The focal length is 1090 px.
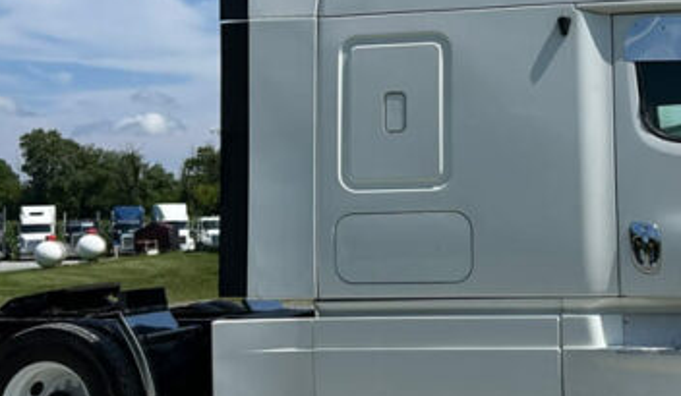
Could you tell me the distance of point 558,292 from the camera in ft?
17.8

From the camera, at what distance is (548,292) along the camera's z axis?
17.8ft

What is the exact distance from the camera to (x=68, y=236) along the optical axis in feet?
200

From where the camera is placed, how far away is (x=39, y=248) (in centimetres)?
1250

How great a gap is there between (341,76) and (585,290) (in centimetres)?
171

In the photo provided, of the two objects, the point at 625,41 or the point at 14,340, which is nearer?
the point at 625,41

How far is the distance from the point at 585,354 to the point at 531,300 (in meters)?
0.38

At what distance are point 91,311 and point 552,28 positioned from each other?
3.35 m

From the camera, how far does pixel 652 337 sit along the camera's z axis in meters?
5.34

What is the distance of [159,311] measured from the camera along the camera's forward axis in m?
7.32

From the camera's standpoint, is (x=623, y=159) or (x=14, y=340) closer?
(x=623, y=159)

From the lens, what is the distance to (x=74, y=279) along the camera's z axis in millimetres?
30492

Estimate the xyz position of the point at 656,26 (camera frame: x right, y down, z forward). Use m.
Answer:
(1.62, -0.88, 5.41)

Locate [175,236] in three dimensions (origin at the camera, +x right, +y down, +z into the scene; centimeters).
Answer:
(-858, 197, 5889)

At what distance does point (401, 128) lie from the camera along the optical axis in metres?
5.70

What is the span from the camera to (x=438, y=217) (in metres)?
5.62

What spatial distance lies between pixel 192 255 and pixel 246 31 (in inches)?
1191

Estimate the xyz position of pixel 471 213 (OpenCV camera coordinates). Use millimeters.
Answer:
(671, 79, 5558)

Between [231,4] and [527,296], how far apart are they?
2.27 m

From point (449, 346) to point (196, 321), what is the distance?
7.64 feet
